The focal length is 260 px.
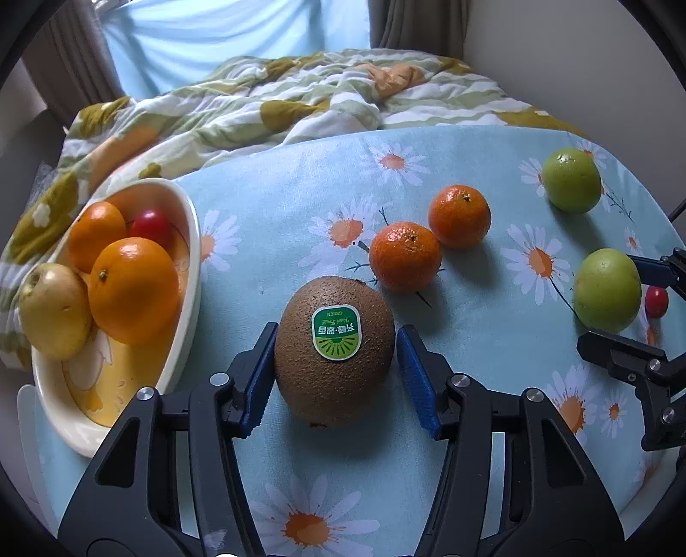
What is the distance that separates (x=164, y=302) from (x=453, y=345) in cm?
14.7

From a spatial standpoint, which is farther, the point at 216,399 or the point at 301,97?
the point at 301,97

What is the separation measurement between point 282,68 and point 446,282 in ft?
3.23

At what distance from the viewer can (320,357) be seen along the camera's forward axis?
90mm

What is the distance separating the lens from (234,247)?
0.16 metres

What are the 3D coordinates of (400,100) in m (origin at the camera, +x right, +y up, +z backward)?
(0.162, 0.441, -0.613)

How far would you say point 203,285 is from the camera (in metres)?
0.15

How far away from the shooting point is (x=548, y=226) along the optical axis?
154 mm

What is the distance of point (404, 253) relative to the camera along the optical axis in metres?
0.12

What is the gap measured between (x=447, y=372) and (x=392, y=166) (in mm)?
156

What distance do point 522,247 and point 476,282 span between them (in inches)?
1.95

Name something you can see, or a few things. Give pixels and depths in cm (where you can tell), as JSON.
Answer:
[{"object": "small red tomato", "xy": [656, 302]}, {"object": "brown kiwi", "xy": [335, 351], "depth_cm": 9.1}, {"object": "cream bowl", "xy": [191, 274], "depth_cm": 11.1}]

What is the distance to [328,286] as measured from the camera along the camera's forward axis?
0.353 feet

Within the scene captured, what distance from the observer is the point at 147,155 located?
1.599ft

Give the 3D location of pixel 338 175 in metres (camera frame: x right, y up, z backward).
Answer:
(-0.002, 0.063, -0.187)

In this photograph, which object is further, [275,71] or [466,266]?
[275,71]

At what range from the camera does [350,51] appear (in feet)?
2.75

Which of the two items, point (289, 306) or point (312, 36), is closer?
point (289, 306)
